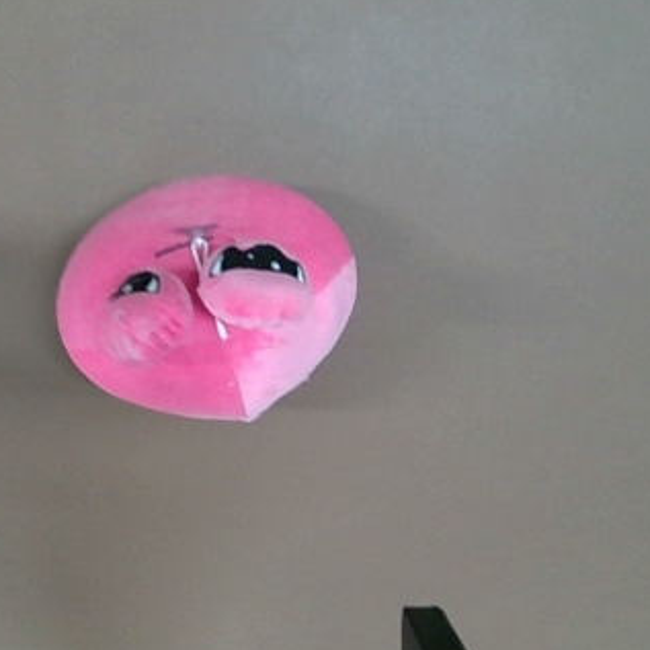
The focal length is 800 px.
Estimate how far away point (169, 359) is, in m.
0.425
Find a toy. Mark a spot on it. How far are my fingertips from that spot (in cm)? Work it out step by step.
Where the fingertips would meet: at (170, 624), depth ≈ 16.4 cm
Toy: at (206, 296), depth ≈ 39.7 cm
Ahead = object depth - fingertip depth = 39.7 - 16.4 = 23.3 cm
Right of the fingertips ≈ 0.3 cm
Down from the fingertips ≈ -7.9 cm
Straight-line distance = √(ahead² + right² + down²) = √(23.3² + 0.3² + (-7.9)²) = 24.6 cm
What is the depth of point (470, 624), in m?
0.622
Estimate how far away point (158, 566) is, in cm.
62.6
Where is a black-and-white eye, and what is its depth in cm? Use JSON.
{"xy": [238, 259], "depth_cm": 40.6}
